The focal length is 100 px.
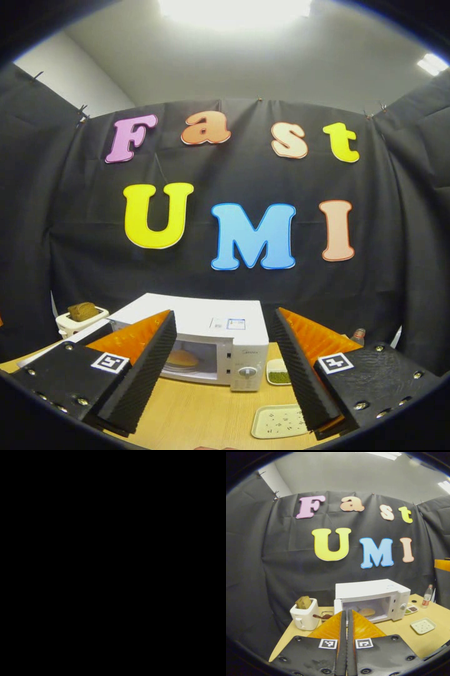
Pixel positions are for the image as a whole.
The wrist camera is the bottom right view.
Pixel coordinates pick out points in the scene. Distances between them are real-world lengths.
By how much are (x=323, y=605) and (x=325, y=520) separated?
35.08 inches

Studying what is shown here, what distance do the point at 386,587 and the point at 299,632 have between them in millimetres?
646

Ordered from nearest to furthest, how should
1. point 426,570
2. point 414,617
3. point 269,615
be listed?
point 414,617 → point 269,615 → point 426,570

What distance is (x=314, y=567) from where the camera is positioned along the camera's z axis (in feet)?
2.776

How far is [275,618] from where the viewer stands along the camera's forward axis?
755mm

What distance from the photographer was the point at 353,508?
2.865 ft

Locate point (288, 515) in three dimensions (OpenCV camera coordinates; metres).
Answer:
(-0.500, -0.546, 0.811)

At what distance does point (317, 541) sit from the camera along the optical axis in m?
0.856

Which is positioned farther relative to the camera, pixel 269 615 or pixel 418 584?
pixel 418 584

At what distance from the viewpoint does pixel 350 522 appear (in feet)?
2.895

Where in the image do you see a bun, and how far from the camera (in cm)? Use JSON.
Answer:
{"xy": [367, 612], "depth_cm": 57.5}

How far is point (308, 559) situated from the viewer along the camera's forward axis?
2.753ft

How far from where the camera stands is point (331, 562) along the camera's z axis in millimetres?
870

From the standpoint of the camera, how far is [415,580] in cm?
92.6

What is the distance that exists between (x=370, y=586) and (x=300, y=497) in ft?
3.940

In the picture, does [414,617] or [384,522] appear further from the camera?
[384,522]

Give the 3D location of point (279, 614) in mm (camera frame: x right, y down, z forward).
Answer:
(-612, 569, 785)

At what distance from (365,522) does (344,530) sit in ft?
0.777
